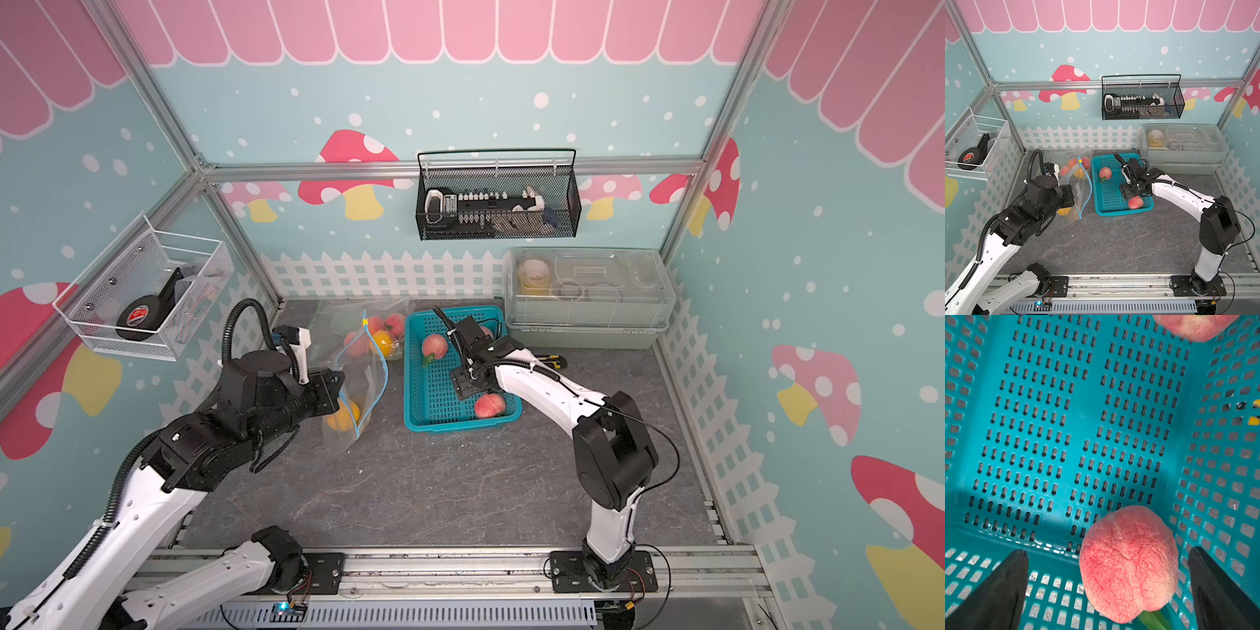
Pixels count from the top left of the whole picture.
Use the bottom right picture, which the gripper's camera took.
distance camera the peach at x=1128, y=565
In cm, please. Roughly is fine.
It's about 14 centimeters away.
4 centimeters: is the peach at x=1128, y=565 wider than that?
yep
